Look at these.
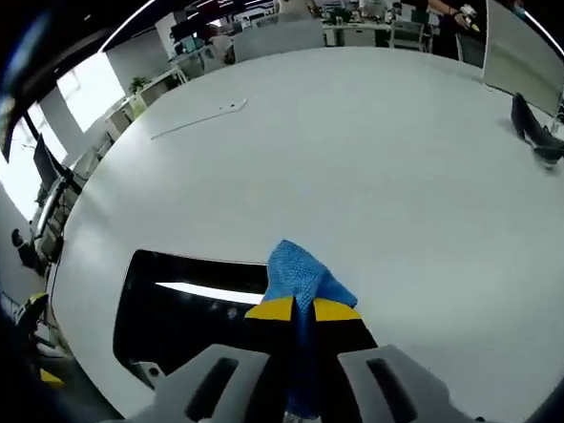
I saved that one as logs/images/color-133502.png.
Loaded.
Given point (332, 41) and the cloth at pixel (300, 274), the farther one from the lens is point (332, 41).
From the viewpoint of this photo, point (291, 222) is 19.2 cm away.
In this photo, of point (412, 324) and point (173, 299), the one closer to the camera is point (412, 324).
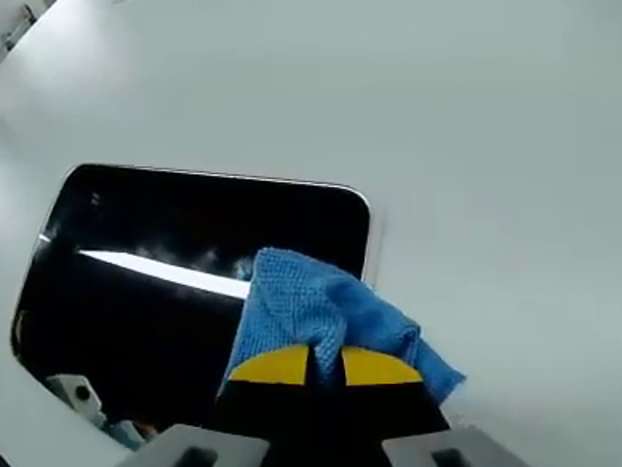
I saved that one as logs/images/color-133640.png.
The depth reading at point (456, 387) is 12.6 cm.
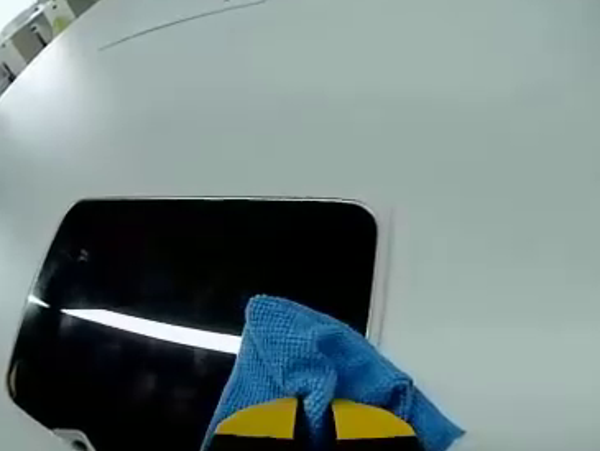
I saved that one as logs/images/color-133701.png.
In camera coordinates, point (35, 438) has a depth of 13.6 cm.
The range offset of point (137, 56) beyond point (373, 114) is 15.1 cm.
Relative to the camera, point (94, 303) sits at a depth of 17.5 cm.
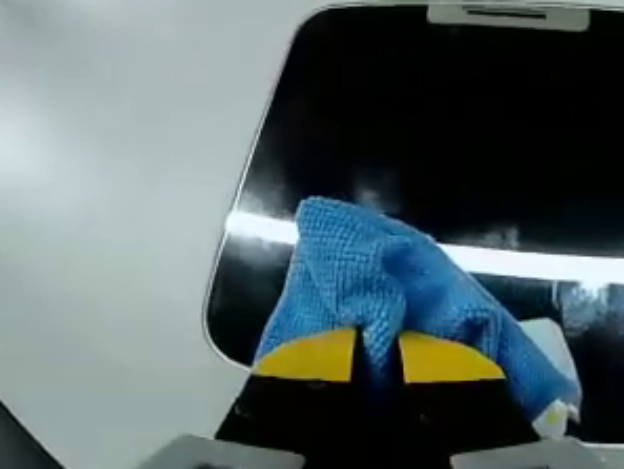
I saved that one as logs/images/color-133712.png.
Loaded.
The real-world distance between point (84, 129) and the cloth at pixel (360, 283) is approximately 22.1 cm.
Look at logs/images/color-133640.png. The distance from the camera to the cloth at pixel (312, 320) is 11.1 cm.
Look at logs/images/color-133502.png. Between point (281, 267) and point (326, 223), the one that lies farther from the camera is point (326, 223).
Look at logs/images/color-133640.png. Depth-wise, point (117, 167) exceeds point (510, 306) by 6.7 cm.
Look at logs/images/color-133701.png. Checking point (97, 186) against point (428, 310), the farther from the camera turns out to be point (97, 186).
